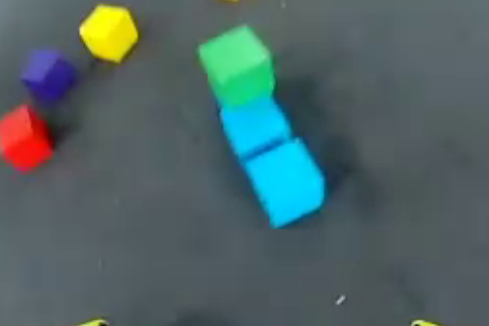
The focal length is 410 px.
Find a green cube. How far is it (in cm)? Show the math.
Location: (237, 66)
Endpoints: (208, 79), (269, 54)
Size in the image = √((269 − 208)² + (79 − 54)²) = 66 px
Actual size ≈ 3.5 cm
Depth = focal length × actual size ÷ size in the image = 410 × 3.5 ÷ 66 = 21.7 cm
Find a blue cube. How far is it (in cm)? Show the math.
Location: (286, 177)
Endpoints: (271, 150), (304, 215)
Size in the image = √((304 − 271)² + (215 − 150)²) = 73 px
Actual size ≈ 3.9 cm
Depth = focal length × actual size ÷ size in the image = 410 × 3.9 ÷ 73 = 21.9 cm
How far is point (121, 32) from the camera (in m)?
0.289
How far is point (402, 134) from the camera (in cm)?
24.7
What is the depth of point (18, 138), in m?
0.240
